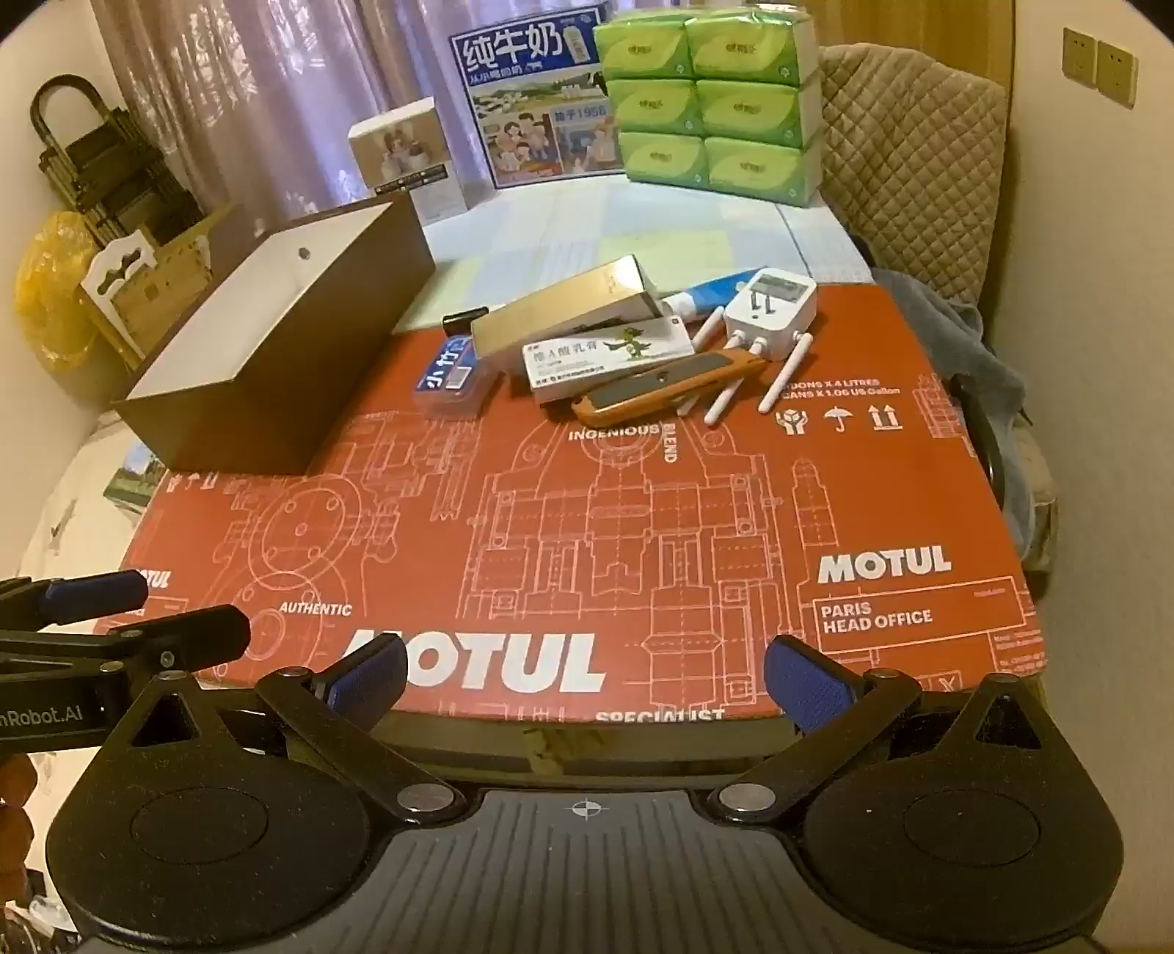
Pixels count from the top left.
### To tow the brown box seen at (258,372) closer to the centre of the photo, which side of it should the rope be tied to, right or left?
right

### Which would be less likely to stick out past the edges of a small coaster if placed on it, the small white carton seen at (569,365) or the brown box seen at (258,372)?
the small white carton

